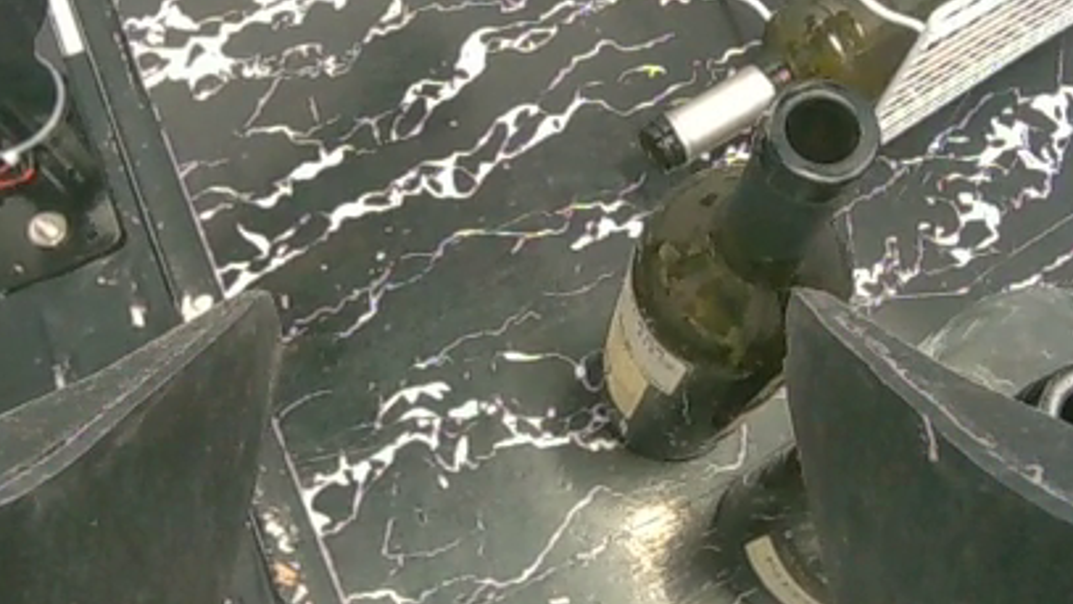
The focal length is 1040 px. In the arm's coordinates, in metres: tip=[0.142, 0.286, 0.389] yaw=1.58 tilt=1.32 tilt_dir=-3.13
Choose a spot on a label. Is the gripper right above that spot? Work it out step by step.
Label: at (768, 565)
Going straight down, the gripper lands at: (526, 574)
Gap right in the image ~ 0.094 m
Gap up in the image ~ -0.005 m
Image right, in the arm's axes = (cos(yaw), sin(yaw)) = (cos(1.58), sin(1.58)) = (-0.009, 1.000)
Image up, in the arm's axes = (-sin(yaw), cos(yaw)) = (-1.000, -0.009)
Move = gap right * image right + gap up * image up = 0.094 * (-0.009, 1.000) + (-0.005) * (-1.000, -0.009) = (0.004, 0.094) m
New position = tip + move = (0.142, 0.286) + (0.004, 0.094) = (0.146, 0.380) m
Distance to move = sqrt(0.004**2 + 0.094**2) = 0.094 m
Lined up (within 0.02 m)? 0.094 >= 0.02, so no
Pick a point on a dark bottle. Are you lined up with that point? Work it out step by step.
Dark bottle: at (692, 354)
Going straight down, the gripper lands at: (526, 574)
Gap right in the image ~ 0.053 m
Gap up in the image ~ 0.052 m
Image right, in the arm's axes = (cos(yaw), sin(yaw)) = (cos(1.58), sin(1.58)) = (-0.009, 1.000)
Image up, in the arm's axes = (-sin(yaw), cos(yaw)) = (-1.000, -0.009)
Move = gap right * image right + gap up * image up = 0.053 * (-0.009, 1.000) + 0.052 * (-1.000, -0.009) = (-0.052, 0.053) m
New position = tip + move = (0.142, 0.286) + (-0.052, 0.053) = (0.090, 0.339) m
Distance to move = sqrt((-0.052)**2 + 0.053**2) = 0.074 m
Lined up (within 0.02 m)? 0.074 >= 0.02, so no
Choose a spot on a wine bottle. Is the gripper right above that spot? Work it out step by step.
Wine bottle: at (821, 35)
Going straight down, the gripper lands at: (526, 574)
Gap right in the image ~ 0.149 m
Gap up in the image ~ 0.256 m
Image right, in the arm's axes = (cos(yaw), sin(yaw)) = (cos(1.58), sin(1.58)) = (-0.009, 1.000)
Image up, in the arm's axes = (-sin(yaw), cos(yaw)) = (-1.000, -0.009)
Move = gap right * image right + gap up * image up = 0.149 * (-0.009, 1.000) + 0.256 * (-1.000, -0.009) = (-0.257, 0.147) m
New position = tip + move = (0.142, 0.286) + (-0.257, 0.147) = (-0.115, 0.433) m
Distance to move = sqrt((-0.257)**2 + 0.147**2) = 0.296 m
Lined up (within 0.02 m)? 0.296 >= 0.02, so no
